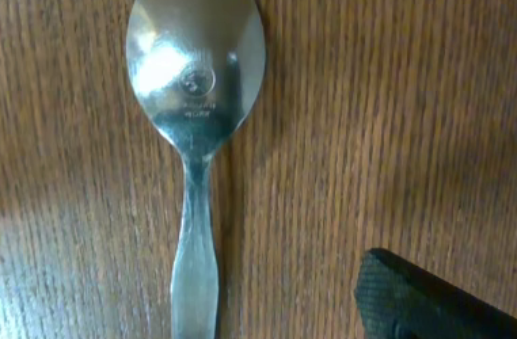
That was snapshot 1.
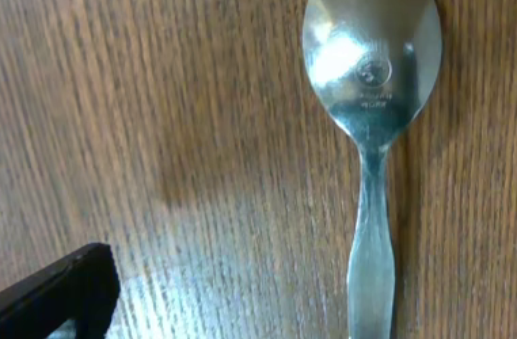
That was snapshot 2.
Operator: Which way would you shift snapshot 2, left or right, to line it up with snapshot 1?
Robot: Left.
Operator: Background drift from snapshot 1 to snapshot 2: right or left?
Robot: Right.
